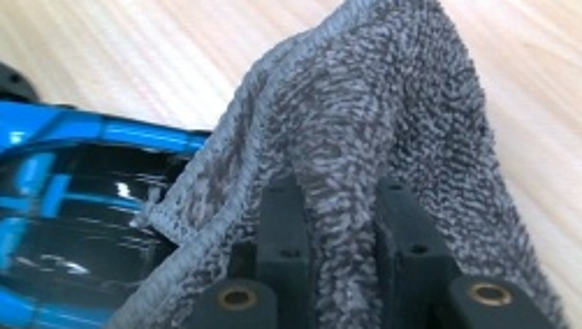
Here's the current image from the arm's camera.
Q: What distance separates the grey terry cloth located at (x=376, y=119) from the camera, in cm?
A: It's 8.8 centimeters away.
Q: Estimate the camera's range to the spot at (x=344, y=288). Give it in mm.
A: I'd estimate 73 millimeters.
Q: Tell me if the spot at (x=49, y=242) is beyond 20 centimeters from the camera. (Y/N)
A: N
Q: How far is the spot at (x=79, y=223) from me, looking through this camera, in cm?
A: 12.8 centimeters from the camera.
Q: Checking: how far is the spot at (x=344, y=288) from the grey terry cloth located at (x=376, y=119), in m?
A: Estimated: 0.031 meters.
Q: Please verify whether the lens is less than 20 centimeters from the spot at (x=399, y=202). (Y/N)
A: Y
